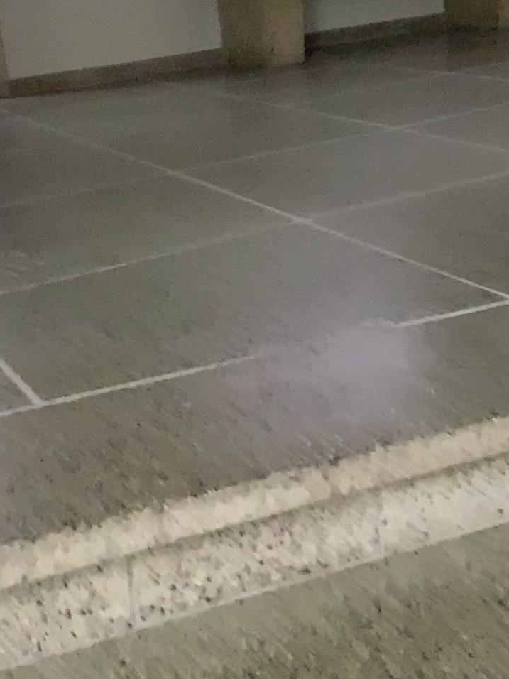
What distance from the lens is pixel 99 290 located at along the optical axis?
2027mm

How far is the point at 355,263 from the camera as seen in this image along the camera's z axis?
2.02 m

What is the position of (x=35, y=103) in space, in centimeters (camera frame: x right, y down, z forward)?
(-86, -93, 447)

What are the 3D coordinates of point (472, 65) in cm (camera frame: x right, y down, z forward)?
(80, -100, 408)

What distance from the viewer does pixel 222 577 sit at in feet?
4.45

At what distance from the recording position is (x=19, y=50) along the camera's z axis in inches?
181

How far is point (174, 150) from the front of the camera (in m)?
3.17

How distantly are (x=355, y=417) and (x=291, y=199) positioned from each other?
115 centimetres

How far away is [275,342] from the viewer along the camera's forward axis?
5.56 feet

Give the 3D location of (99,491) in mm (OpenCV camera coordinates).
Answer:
(-174, 171, 1315)

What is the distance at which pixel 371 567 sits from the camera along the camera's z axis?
1400mm

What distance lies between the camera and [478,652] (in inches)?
48.7

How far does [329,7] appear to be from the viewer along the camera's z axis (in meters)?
4.85
